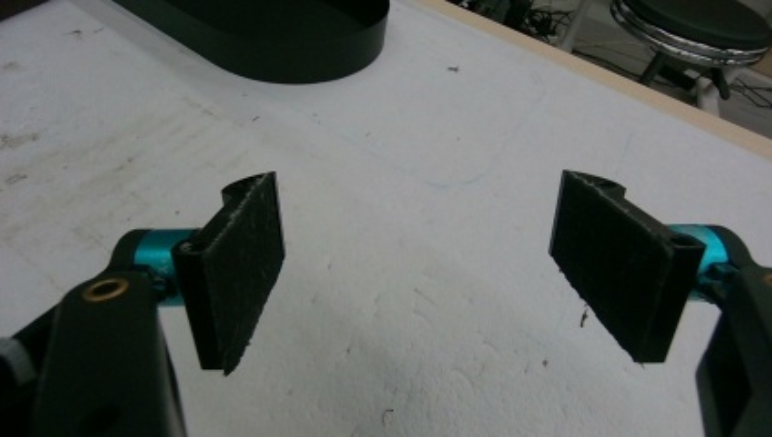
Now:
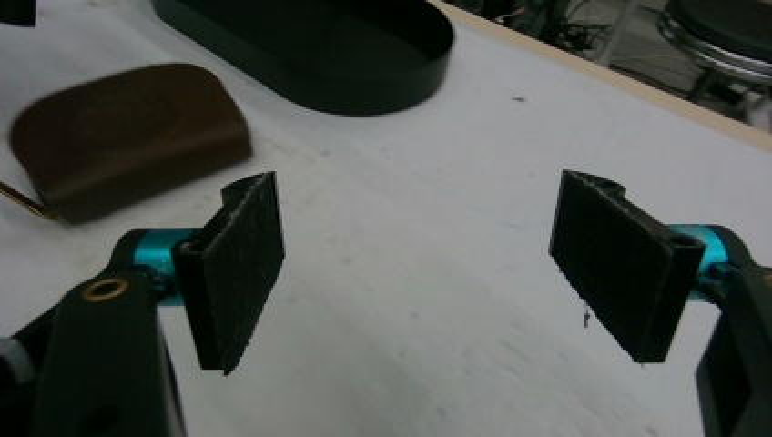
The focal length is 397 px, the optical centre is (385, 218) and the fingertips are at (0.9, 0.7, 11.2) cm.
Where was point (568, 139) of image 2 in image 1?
[498, 107]
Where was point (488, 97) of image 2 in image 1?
[424, 67]
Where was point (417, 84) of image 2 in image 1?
[350, 53]
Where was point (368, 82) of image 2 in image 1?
[298, 49]
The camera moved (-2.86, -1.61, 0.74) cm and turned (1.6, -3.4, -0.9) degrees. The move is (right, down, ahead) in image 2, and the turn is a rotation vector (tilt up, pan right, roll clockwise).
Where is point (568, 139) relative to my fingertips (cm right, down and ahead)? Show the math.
In image 1: (498, 107)
Lens distortion: small
With the camera's turn undone = (498, 107) rotated by (-1.6, 3.4, 0.9) degrees = (525, 119)
Parallax in x = 525 - 568 = -43 px
Pixels from centre = 525 - 385 = 140 px
Depth = (focal length · move right - pixels from centre · move ahead) / parallax = (397 · (-2.86) - 140 · 0.74) / (-43) = (-1135.42 - 103.6) / (-43) = -1239.02 / (-43) = 28.8 cm
Right of the camera = (x - centre x) · depth / focal length = (568 - 385) · 28.8 / 397 = 13.3 cm
Down from the camera = (y - centre y) · depth / focal length = (139 - 218) · 28.8 / 397 = -5.7 cm
Offset = (right, down, depth) - fingertips = (13.3, -5.7, 28.8) - (0.9, 0.7, 11.2) = (12.4, -6.4, 17.6) cm
Would closing now pinch that exact spot? no
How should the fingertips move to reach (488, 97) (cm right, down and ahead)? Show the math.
In image 1: (424, 67)
Lens distortion: small
With the camera's turn undone = (424, 67) rotated by (-1.6, 3.4, 0.9) degrees = (450, 79)
Parallax in x = 450 - 488 = -38 px
Pixels from centre = 450 - 385 = 65 px
Depth = (focal length · move right - pixels from centre · move ahead) / parallax = (397 · (-2.86) - 65 · 0.74) / (-38) = (-1135.42 - 48.1) / (-38) = -1183.52 / (-38) = 31.1 cm
Right of the camera = (x - centre x) · depth / focal length = (488 - 385) · 31.1 / 397 = 8.1 cm
Down from the camera = (y - centre y) · depth / focal length = (97 - 218) · 31.1 / 397 = -9.5 cm
Offset = (right, down, depth) - fingertips = (8.1, -9.5, 31.1) - (0.9, 0.7, 11.2) = (7.2, -10.2, 19.9) cm
Would closing now pinch that exact spot? no
